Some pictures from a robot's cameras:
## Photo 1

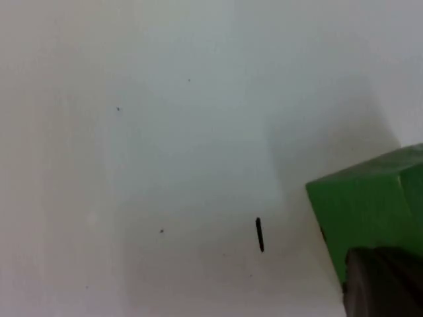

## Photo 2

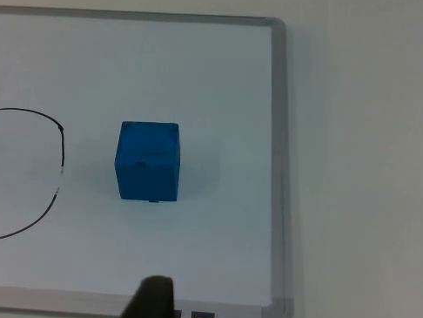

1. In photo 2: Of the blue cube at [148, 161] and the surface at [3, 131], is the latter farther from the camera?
Yes.
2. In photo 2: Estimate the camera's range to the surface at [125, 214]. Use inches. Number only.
17.9
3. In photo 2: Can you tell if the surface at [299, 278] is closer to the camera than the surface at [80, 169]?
Yes.
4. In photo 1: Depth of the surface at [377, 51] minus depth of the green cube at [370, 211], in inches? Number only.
2.2
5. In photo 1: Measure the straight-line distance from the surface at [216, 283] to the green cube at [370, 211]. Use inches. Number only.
2.3
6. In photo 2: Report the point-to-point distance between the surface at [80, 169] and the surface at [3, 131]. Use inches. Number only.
3.8
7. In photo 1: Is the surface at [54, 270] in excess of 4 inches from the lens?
Yes.
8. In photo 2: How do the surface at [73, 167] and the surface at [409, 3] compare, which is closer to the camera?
surface at [73, 167]
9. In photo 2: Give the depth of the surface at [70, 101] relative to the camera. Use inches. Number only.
21.6
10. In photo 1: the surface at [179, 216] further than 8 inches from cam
No.
